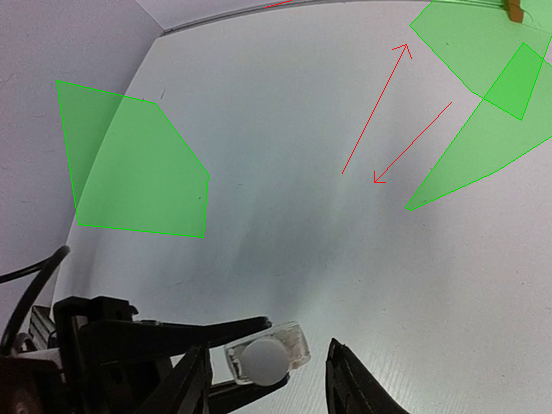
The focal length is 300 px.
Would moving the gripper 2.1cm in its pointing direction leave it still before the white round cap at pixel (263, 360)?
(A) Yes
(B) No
(B) No
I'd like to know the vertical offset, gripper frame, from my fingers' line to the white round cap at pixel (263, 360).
1.6cm down.
